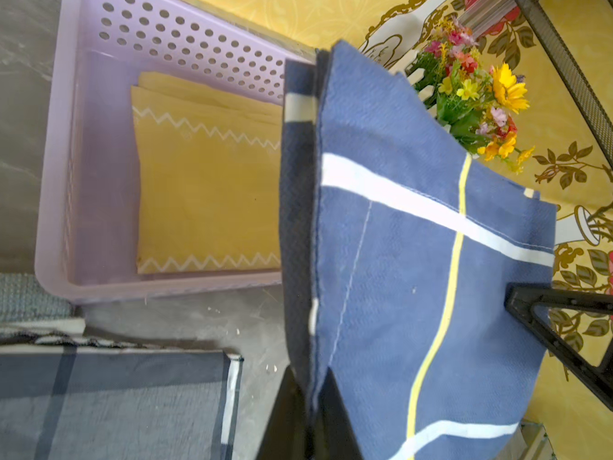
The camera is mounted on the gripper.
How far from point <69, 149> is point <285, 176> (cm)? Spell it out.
Nineteen centimetres
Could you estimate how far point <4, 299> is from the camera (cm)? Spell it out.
Nineteen centimetres
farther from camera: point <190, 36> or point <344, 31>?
Point <344, 31>
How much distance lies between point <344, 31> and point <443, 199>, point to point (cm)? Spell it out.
Fifty-four centimetres
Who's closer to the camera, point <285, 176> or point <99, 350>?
Point <285, 176>
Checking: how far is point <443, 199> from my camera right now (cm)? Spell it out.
Fifteen centimetres
